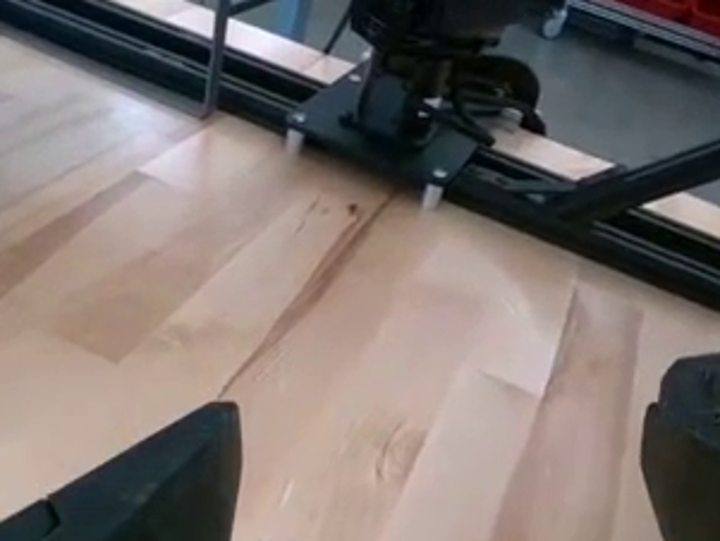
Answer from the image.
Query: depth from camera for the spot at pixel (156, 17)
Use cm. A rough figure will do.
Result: About 65 centimetres
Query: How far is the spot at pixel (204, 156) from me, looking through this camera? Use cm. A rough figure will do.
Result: About 52 centimetres
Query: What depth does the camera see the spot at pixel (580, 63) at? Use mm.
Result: About 3619 millimetres
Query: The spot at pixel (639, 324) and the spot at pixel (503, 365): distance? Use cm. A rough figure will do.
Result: About 12 centimetres
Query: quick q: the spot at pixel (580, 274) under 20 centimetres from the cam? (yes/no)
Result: No
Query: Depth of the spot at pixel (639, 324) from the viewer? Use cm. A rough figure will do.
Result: About 48 centimetres
